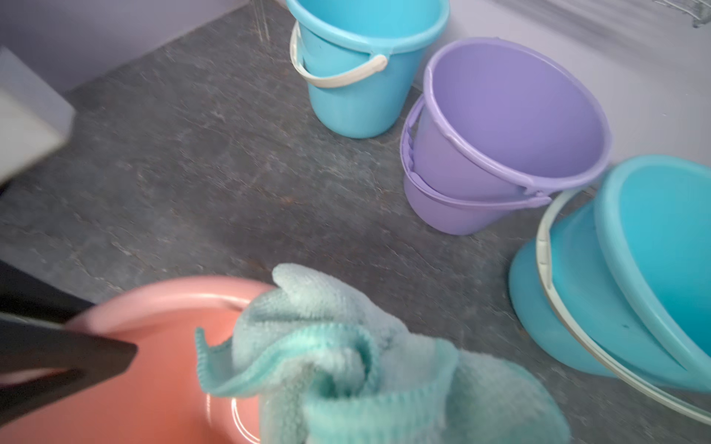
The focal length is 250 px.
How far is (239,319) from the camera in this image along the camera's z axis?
0.076m

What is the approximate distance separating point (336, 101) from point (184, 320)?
31.6cm

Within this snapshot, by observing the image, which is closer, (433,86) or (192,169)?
(433,86)

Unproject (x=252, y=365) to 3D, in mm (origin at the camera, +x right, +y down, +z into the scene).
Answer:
(-27, 36, 66)

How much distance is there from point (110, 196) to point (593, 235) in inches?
23.32

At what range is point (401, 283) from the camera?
1.153 ft

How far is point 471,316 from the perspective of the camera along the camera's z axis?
34.4 cm

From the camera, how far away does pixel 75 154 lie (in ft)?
1.240

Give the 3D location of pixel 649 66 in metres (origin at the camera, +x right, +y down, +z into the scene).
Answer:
(0.440, -0.210, 0.372)

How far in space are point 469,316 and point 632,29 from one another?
17.78 inches

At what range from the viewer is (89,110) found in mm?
413

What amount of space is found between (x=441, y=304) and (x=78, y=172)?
55.7 centimetres

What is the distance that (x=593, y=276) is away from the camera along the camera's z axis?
0.234m

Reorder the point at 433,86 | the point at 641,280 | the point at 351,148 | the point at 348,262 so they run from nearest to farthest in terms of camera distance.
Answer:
1. the point at 641,280
2. the point at 433,86
3. the point at 348,262
4. the point at 351,148

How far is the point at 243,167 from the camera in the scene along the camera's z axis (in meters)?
0.402

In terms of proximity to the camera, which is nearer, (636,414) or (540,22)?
(636,414)

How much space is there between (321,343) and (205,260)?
1.102 feet

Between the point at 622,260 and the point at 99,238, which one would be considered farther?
the point at 99,238

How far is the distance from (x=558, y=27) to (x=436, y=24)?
248mm

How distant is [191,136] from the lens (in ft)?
1.361

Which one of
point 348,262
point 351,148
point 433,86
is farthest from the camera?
point 351,148

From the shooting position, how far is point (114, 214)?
34.7cm

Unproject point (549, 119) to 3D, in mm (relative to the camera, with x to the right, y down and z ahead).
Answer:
(263, -124, 339)
